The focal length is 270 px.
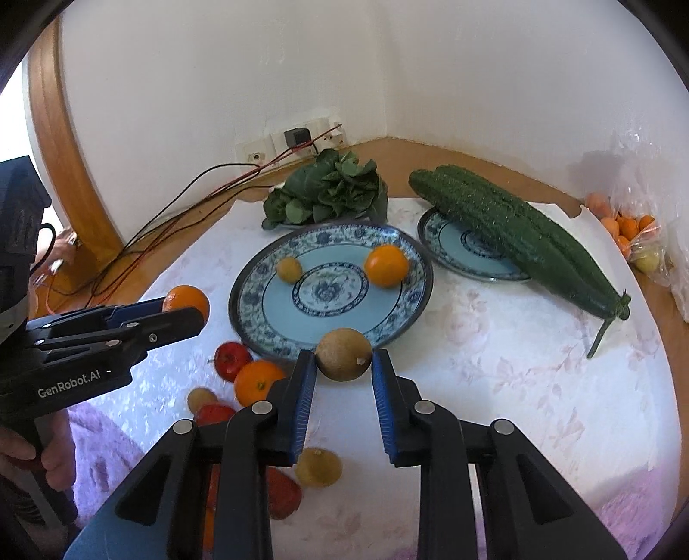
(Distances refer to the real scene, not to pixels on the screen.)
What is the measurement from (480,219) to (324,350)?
0.181 m

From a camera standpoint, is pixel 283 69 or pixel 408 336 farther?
pixel 283 69

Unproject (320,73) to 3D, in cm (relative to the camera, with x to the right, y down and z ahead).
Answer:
(-6.1, -52.4, 48.3)

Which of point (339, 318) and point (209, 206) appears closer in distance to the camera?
point (339, 318)

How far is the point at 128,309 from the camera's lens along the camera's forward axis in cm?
13.4

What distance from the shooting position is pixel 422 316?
19.6cm

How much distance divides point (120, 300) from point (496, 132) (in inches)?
28.57

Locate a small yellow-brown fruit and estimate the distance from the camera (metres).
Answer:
[289, 269], 0.234 metres

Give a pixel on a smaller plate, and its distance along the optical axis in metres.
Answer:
(465,259), 0.230 metres

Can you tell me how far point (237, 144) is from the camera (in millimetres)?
494

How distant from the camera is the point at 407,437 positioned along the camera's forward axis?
0.068m

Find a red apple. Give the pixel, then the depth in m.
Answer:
(233, 358), 0.164 m

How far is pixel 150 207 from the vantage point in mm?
453

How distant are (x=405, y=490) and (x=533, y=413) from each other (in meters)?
0.092

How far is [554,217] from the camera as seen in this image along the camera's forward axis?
0.817 feet

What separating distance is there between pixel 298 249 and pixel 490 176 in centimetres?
36.6

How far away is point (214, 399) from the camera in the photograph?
0.510ft

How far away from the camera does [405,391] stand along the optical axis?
8.7 centimetres

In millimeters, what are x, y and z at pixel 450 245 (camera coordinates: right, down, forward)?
(105, -44, 247)

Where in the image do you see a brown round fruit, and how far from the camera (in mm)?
[343,353], 117 mm

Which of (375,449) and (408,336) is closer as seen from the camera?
(375,449)

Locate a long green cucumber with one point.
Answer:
(517, 233)
